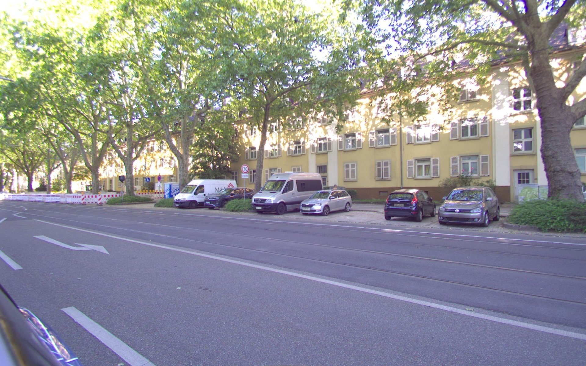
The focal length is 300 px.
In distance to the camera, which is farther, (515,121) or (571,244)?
(515,121)

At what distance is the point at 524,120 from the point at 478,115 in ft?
9.73

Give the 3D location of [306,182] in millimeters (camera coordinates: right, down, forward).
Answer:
(1238, 8, 20661)

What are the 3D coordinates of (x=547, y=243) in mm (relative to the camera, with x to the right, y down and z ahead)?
(6575, 1514, 7741)

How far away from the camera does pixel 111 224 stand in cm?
1321

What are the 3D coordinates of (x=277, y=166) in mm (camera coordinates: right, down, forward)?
(-1309, -1843, 36187)

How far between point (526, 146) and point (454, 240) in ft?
72.7

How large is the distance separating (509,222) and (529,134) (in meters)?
15.9

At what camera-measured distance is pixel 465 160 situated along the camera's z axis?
24.1 metres

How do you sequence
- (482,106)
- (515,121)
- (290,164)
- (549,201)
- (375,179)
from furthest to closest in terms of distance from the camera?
(290,164) > (375,179) > (482,106) > (515,121) > (549,201)

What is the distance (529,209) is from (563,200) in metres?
1.37

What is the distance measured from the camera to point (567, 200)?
1131 cm

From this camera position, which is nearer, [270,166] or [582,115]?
[582,115]

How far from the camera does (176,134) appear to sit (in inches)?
1886

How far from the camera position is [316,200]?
18205mm

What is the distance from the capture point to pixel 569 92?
454 inches

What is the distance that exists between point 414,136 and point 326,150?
875cm

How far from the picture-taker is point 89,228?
11.9 metres

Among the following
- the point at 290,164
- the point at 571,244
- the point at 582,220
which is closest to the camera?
the point at 571,244

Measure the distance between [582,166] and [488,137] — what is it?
492 inches

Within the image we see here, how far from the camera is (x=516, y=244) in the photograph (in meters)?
7.66

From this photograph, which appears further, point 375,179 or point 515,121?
point 375,179

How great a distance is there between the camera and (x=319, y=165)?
3237 cm
